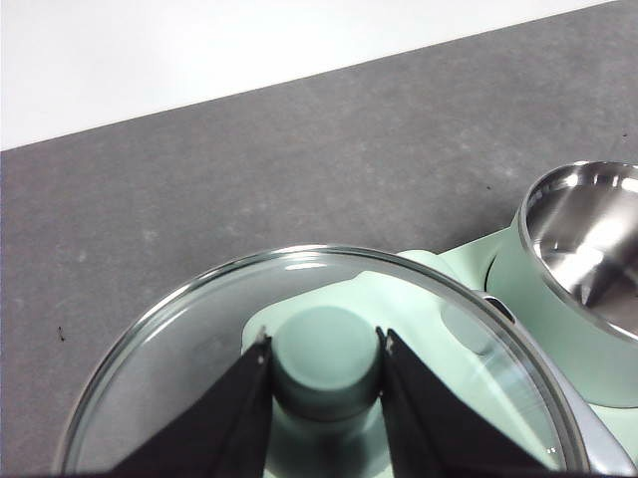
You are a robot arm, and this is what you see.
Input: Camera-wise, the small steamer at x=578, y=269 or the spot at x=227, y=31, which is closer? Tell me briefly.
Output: It looks like the small steamer at x=578, y=269 is nearer.
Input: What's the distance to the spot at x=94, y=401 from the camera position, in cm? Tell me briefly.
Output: Depth: 14.4 cm.
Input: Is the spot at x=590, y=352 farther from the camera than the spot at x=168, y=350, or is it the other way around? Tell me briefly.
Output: My answer is the spot at x=590, y=352.
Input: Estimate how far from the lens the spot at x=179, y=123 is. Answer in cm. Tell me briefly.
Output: 57.4 cm or so.
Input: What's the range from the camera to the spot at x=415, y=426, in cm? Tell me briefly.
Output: The spot at x=415, y=426 sits about 8.6 cm away.
